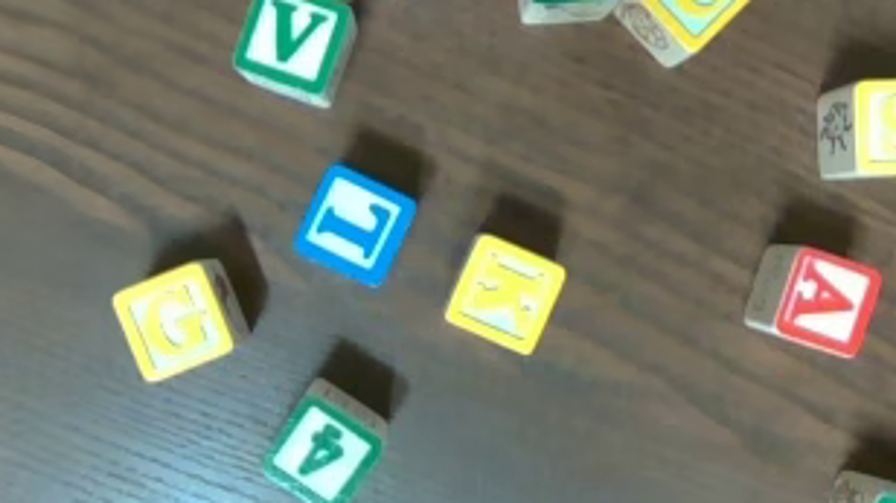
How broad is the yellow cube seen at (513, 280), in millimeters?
Approximately 30 millimetres.

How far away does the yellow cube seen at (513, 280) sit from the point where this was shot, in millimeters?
Approximately 299 millimetres.

